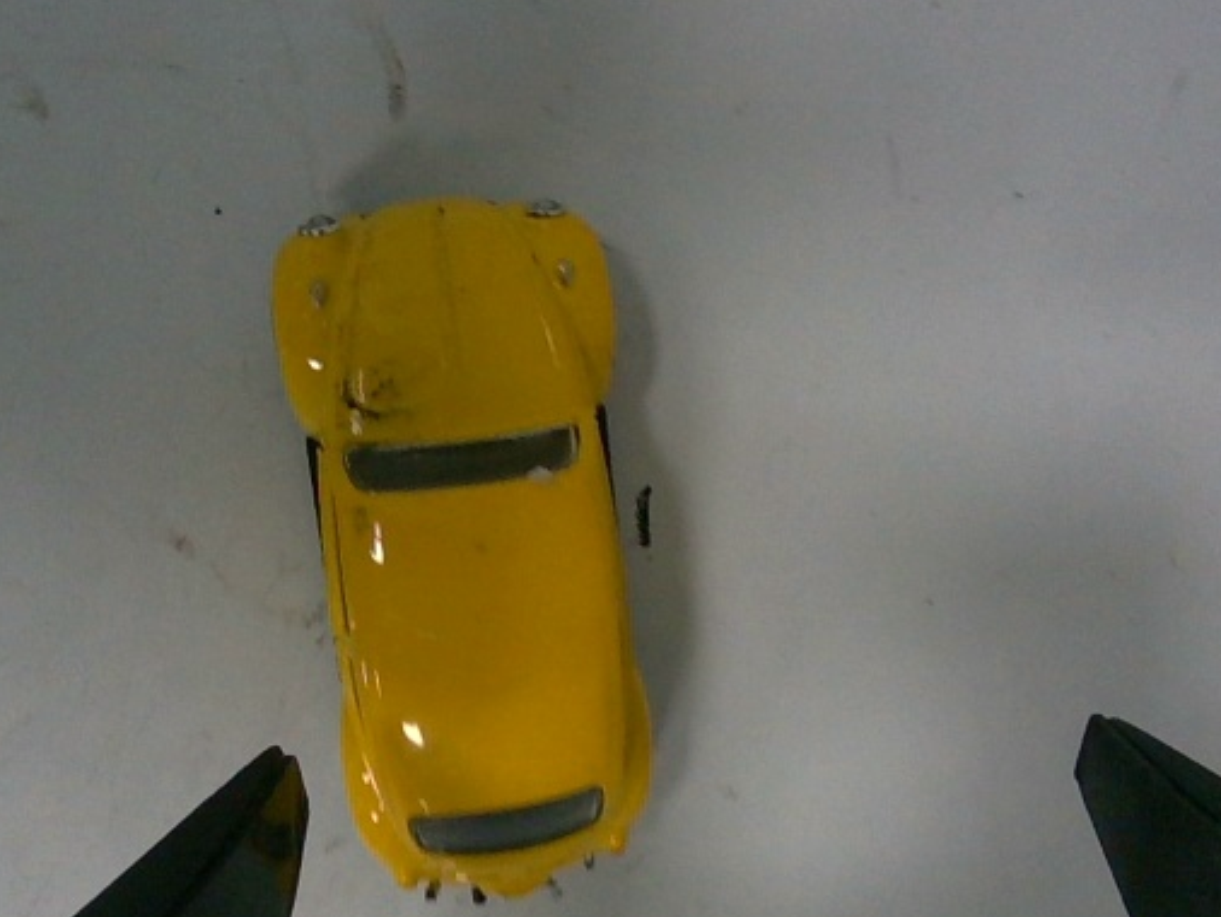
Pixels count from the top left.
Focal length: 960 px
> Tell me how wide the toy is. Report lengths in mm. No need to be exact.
39 mm.
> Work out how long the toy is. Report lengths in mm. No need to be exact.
95 mm.
